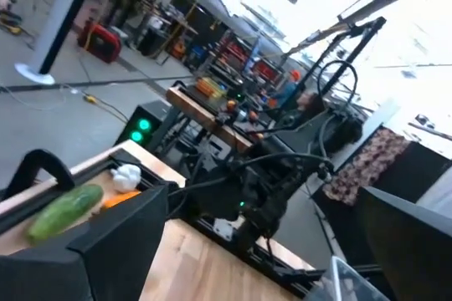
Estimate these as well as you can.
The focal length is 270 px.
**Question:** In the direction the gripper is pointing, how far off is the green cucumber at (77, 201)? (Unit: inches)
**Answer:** 11.2 in

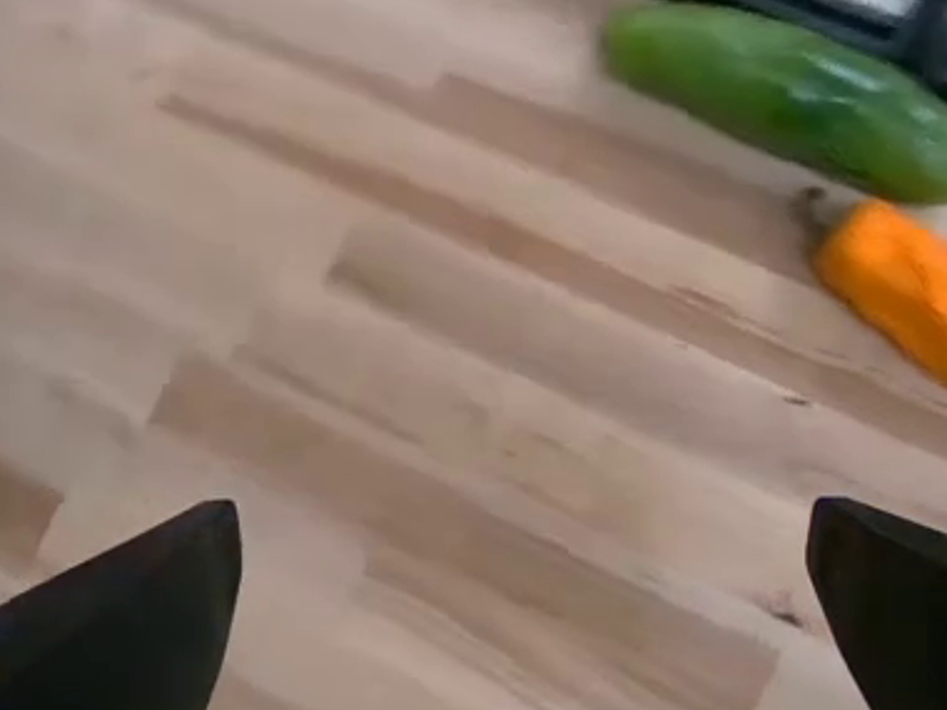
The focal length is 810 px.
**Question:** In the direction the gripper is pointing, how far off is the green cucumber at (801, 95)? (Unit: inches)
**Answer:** 9.6 in

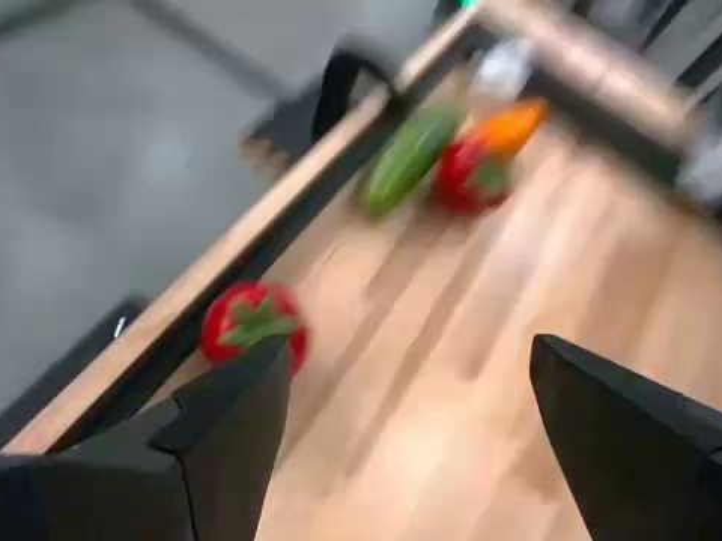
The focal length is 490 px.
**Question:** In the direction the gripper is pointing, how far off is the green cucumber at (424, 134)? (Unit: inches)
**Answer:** 13.9 in

